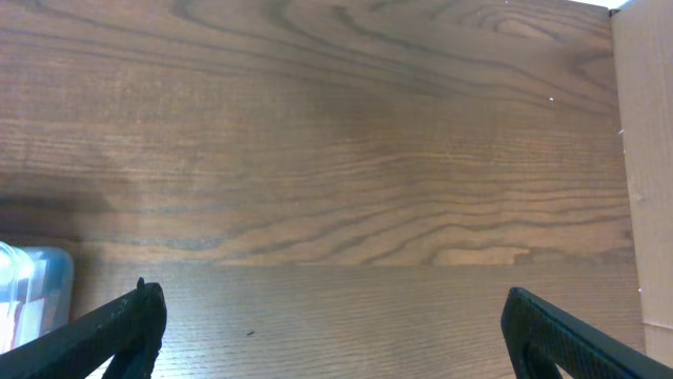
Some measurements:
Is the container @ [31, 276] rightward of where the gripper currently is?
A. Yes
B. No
B. No
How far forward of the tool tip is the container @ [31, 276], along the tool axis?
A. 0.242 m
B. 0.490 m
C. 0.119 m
C. 0.119 m
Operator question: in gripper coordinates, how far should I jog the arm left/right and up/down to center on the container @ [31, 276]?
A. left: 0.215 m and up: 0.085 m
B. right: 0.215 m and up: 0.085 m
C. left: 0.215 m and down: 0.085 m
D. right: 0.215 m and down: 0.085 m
C. left: 0.215 m and down: 0.085 m
